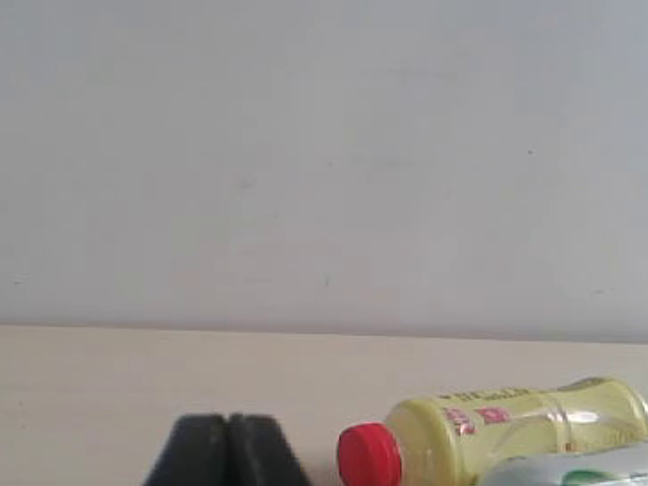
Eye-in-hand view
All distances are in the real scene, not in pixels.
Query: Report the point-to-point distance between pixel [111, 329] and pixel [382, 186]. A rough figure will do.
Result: 10 inches
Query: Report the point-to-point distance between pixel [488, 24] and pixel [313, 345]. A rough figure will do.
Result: 11 inches
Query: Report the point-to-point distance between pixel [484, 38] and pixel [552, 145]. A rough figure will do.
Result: 4 inches
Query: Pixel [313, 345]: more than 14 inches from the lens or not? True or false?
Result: True
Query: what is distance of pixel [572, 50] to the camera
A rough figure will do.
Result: 28 inches
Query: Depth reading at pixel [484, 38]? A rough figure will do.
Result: 28 inches
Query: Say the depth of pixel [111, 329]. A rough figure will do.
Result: 27 inches
